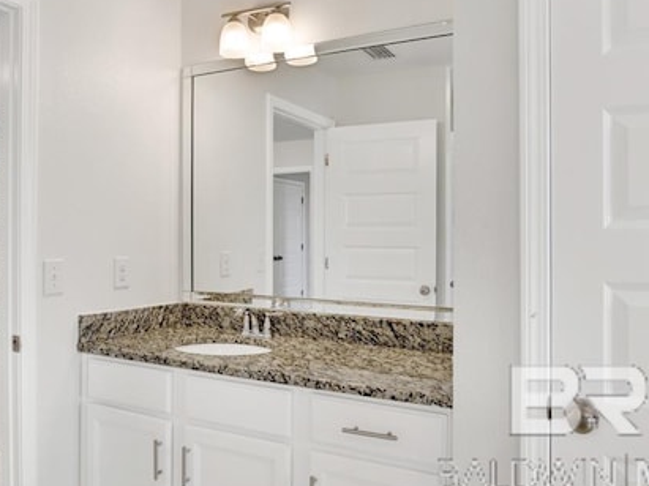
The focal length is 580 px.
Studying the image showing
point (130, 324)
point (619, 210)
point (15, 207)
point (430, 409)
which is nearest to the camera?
point (619, 210)

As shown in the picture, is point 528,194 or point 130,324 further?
point 130,324

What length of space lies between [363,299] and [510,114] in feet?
3.54

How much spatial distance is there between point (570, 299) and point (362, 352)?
927 mm

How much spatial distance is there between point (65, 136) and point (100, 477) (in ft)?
4.08

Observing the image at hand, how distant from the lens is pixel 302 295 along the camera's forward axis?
91.8 inches

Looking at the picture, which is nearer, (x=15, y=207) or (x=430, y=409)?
(x=430, y=409)

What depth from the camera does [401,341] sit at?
2112mm

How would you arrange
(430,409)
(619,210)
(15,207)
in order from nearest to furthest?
(619,210)
(430,409)
(15,207)

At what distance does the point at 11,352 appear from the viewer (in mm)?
1955

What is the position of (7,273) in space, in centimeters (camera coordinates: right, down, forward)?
(-107, 10, 194)

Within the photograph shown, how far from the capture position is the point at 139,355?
1.99 metres

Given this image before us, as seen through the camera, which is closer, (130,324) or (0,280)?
(0,280)

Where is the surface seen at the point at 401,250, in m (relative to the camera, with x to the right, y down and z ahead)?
(0.29, 0.03, 2.13)

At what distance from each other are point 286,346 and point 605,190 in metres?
1.29

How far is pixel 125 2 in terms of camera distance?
7.60 ft

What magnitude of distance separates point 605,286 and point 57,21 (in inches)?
77.3

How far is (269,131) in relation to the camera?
2.43 metres

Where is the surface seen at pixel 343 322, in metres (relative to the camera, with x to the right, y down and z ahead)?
(0.07, 0.31, 2.23)

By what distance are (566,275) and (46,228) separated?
168cm

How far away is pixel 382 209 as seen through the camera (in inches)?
85.3

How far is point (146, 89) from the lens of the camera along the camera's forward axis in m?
2.43

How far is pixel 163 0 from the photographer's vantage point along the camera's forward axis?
250 cm
